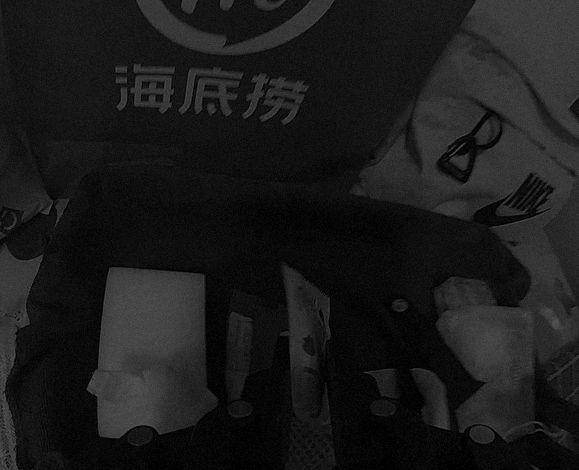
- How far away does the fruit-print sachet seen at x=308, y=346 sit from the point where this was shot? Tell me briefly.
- Depth: 4.3 inches.
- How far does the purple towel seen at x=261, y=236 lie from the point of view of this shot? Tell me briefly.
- 8.2 inches.
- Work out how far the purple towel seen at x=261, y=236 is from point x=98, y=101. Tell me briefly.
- Around 5.1 inches.
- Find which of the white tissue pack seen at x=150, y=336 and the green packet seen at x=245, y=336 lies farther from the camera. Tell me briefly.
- I think the green packet.
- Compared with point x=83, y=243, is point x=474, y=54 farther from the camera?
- Yes
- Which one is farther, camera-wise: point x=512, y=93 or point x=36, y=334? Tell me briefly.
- My answer is point x=512, y=93.
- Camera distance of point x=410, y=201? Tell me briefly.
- Point x=410, y=201 sits about 9.8 inches away.
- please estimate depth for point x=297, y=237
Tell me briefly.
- The depth is 8.6 inches.
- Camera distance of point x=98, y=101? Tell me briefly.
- That's 5.3 inches.
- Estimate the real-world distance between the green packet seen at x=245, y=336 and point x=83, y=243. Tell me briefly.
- Just about 4.0 inches.
